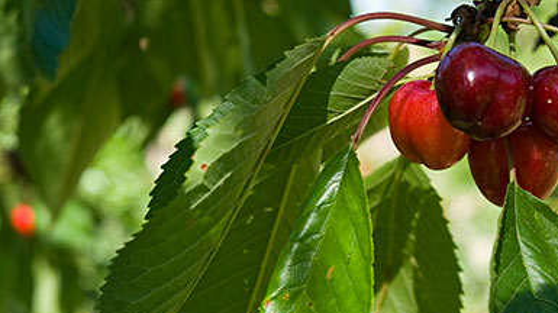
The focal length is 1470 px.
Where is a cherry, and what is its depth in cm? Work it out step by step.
Position in the image: (481, 90)
Edges: (447, 52), (516, 126)
Apparent span = sqrt((516 - 447)^2 + (126 - 52)^2) = 101 px
Actual span ≈ 2.4 cm
Distance = focal length * actual span / apparent span = 1470 * 2.4 / 101 = 34.9 cm
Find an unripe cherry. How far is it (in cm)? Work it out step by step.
Position in the image: (423, 128)
Edges: (397, 89), (450, 165)
Apparent span = sqrt((450 - 397)^2 + (165 - 89)^2) = 93 px
Actual span ≈ 2.3 cm
Distance = focal length * actual span / apparent span = 1470 * 2.3 / 93 = 36.4 cm
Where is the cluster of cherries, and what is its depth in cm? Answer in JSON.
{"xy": [506, 115], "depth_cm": 34.6}
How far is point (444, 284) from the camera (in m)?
0.406
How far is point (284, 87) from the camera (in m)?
0.355
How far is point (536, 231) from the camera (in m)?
0.348
